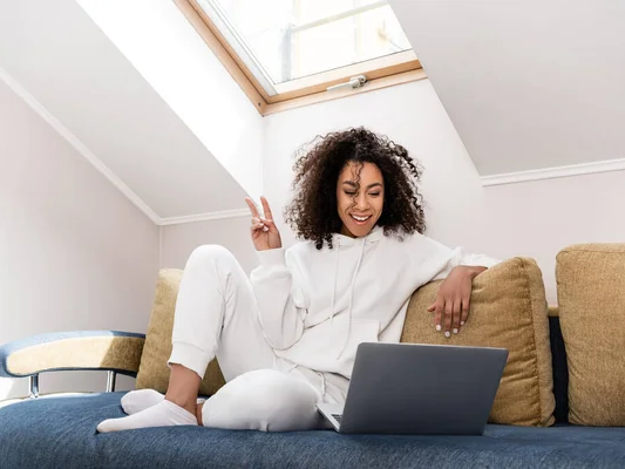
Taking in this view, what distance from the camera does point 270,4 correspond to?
275 cm

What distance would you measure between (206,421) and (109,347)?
1.00 m

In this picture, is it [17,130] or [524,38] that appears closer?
[524,38]

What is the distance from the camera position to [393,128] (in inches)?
95.4

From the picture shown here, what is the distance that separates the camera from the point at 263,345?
1719mm

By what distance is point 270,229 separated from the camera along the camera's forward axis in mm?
1726

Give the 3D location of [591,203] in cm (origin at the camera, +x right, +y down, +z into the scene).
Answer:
(81, -9, 197)

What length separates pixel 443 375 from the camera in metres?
1.10

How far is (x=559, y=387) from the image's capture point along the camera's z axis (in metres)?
1.66

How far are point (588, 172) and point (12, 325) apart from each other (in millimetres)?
2023

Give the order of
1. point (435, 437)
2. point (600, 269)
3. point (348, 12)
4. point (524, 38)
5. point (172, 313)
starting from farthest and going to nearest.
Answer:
point (348, 12) → point (172, 313) → point (524, 38) → point (600, 269) → point (435, 437)

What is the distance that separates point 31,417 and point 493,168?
1491 millimetres

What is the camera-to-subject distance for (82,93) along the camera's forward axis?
2.51m

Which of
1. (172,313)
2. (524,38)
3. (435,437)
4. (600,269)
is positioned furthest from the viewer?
(172,313)

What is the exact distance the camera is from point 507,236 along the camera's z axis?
2119mm

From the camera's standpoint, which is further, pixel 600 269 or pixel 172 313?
pixel 172 313

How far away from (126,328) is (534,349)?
1.88m

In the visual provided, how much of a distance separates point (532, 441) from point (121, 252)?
2205 mm

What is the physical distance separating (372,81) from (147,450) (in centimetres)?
169

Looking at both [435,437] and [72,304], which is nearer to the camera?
[435,437]

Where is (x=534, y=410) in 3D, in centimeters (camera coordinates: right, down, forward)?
(50, 40, 154)

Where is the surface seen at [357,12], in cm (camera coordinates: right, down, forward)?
(17, -84, 259)

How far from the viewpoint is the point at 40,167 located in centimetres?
264
